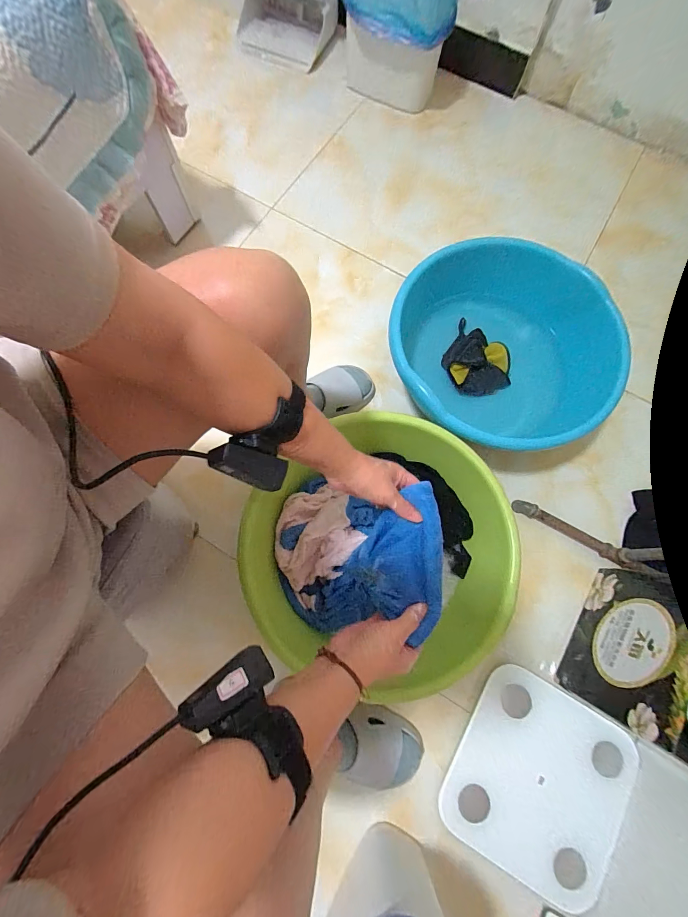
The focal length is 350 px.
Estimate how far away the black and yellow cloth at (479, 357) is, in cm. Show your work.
Endpoints: (463, 317), (463, 395)
Physical span: about 17.9 cm
Apparent span = 395 - 317 = 78 px
Distance from the camera = focal length * physical span / apparent span = 350 * 17.9 / 78 = 80.3 cm
